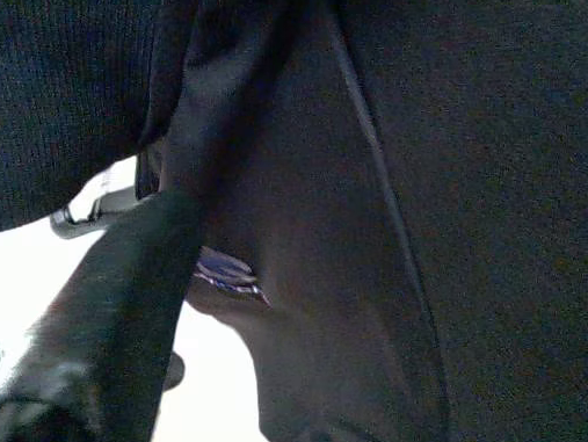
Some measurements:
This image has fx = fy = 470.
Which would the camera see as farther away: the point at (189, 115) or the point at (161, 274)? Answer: the point at (189, 115)
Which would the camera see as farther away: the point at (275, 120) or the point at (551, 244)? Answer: the point at (275, 120)
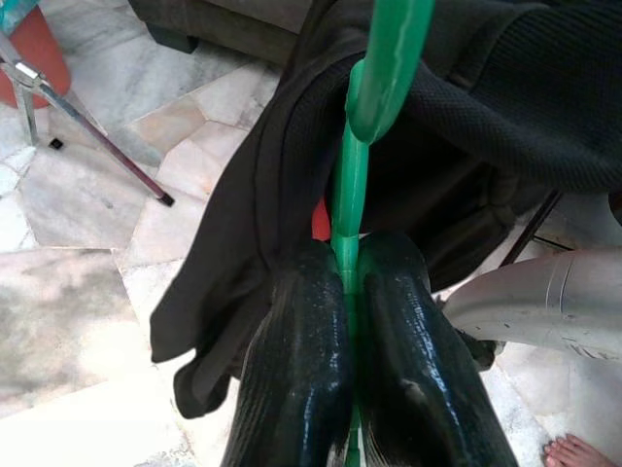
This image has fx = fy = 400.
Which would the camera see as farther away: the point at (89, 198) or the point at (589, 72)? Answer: the point at (89, 198)
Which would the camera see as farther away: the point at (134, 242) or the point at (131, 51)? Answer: the point at (131, 51)
